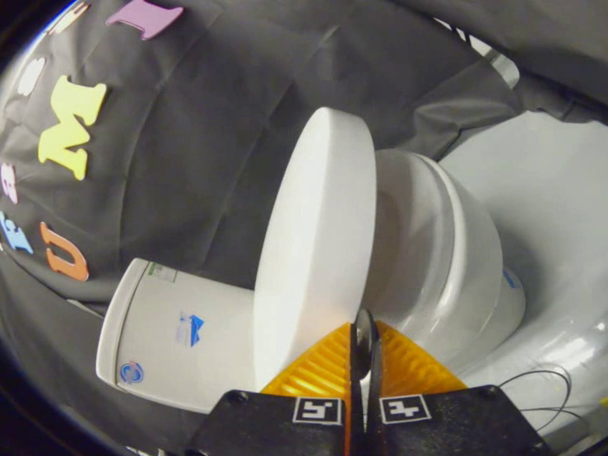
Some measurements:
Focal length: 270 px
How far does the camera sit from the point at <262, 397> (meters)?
That's 0.071 m.
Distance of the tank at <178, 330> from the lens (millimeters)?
It's about 444 mm away.
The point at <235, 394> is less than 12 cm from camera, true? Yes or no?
Yes.
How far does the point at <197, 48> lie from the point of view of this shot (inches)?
23.8 in.
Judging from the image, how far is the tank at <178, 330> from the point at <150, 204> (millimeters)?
Roughly 663 mm.
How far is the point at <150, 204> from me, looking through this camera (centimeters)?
Roughly 90.3 cm from the viewpoint.
